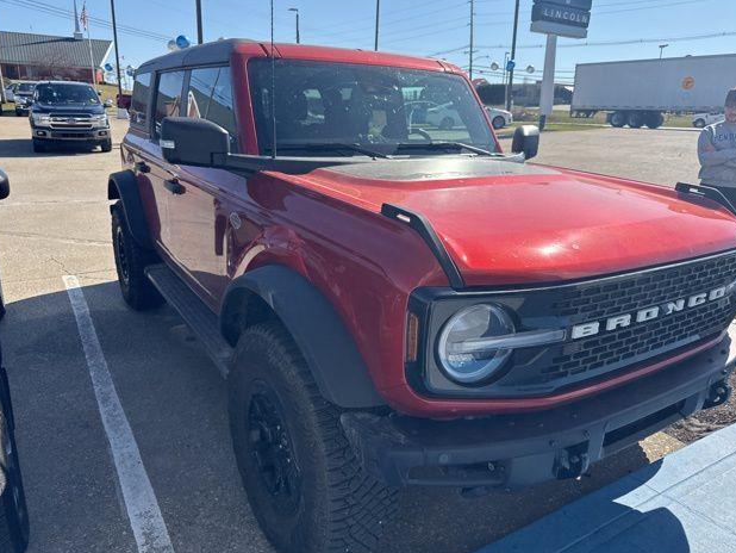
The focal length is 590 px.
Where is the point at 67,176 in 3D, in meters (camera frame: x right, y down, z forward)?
(-6.39, -2.11, 12.54)

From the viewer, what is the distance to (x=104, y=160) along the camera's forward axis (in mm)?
15535

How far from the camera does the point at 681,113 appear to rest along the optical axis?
38.8 metres

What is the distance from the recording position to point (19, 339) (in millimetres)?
4493

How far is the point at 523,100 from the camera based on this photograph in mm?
71634

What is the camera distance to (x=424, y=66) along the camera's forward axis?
359 centimetres

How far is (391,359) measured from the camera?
1.78 meters

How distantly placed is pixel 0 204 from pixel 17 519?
8.72 m

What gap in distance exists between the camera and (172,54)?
4.08 metres

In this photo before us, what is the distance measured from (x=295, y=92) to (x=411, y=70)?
0.84m

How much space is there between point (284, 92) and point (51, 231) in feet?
20.4

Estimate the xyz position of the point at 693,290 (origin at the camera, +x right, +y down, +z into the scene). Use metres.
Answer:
(1.23, 0.05, 2.21)

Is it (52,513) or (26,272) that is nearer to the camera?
(52,513)

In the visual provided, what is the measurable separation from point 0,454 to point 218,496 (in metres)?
0.97

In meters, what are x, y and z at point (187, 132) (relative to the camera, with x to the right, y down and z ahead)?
(-0.76, -0.61, 2.48)

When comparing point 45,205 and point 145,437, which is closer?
point 145,437

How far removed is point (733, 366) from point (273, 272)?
1930mm

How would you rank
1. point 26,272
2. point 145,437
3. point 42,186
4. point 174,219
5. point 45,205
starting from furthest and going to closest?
point 42,186 > point 45,205 > point 26,272 > point 174,219 > point 145,437

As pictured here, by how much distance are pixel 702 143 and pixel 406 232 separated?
5229 mm

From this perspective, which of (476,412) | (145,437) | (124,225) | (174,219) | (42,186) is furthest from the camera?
(42,186)

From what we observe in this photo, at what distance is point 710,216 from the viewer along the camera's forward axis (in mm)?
2470

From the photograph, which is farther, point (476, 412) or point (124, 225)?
point (124, 225)

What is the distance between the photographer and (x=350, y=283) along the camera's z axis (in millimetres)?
1942
